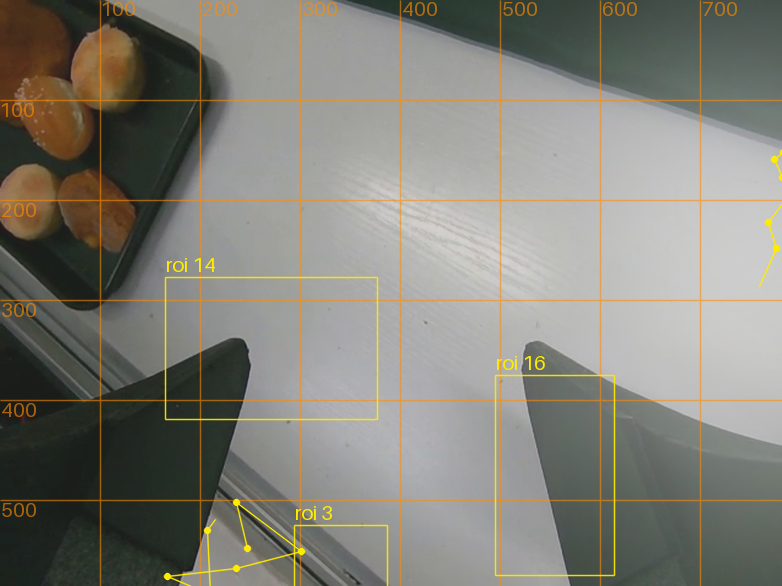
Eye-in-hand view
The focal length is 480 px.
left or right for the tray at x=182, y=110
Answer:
left
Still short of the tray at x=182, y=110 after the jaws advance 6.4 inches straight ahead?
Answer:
yes
